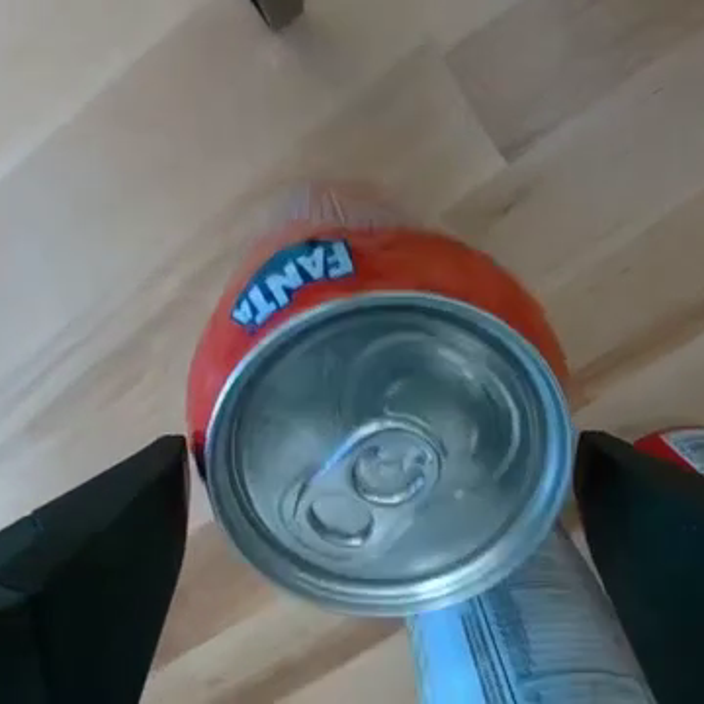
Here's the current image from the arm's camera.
<question>If the red can at (701, 448) were moved to exactly where the slim can at (380, 423) is, would it look bigger in the photo?</question>
<answer>yes</answer>
<question>To touch the red can at (701, 448) and then the slim can at (380, 423), should the gripper travel to the left or right?</question>
<answer>left</answer>
<question>To set a cup at the far left of the pair in the image, next to which object should it go, the red can at (701, 448) or the slim can at (380, 423)?</question>
<answer>the slim can</answer>
